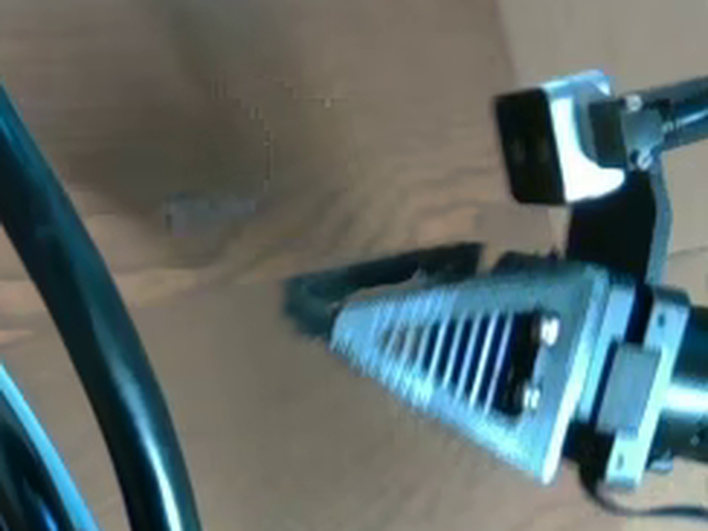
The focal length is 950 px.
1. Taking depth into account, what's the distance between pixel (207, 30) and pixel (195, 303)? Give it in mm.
164
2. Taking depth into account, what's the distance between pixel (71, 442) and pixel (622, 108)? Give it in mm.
246
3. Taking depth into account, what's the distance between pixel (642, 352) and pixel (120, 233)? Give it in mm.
245
